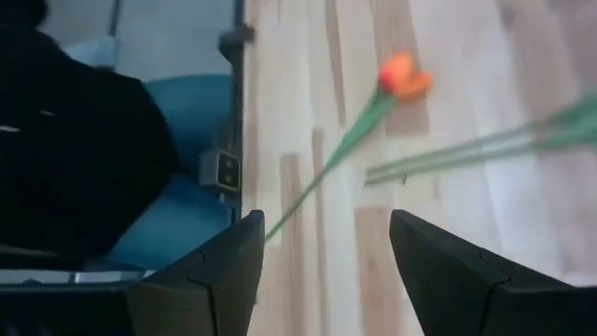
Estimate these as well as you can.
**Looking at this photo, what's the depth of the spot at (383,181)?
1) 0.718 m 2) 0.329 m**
2)

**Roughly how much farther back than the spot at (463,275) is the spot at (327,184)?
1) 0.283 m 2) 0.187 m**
1)

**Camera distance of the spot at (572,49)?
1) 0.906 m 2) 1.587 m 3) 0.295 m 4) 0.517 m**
3)

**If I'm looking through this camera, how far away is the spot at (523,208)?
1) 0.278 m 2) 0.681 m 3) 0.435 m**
1)

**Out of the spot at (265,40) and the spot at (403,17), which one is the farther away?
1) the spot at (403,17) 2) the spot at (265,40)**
2)

